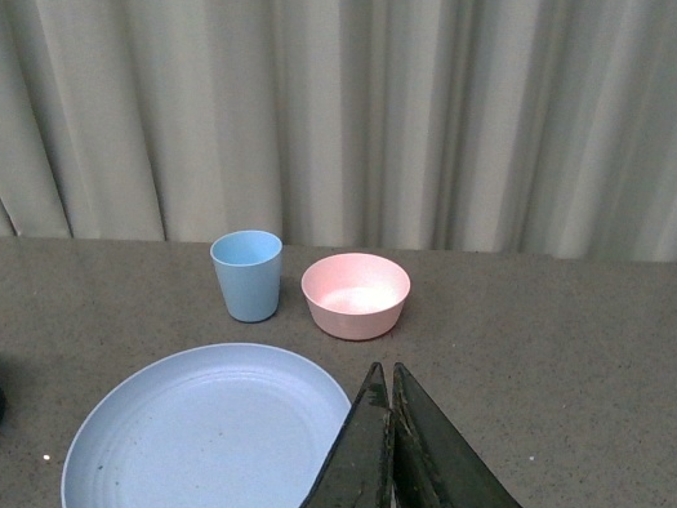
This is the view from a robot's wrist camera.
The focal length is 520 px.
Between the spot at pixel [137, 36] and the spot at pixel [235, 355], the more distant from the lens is the spot at pixel [137, 36].
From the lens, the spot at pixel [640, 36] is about 57.9 cm away.
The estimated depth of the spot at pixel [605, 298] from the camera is 62.3 cm.
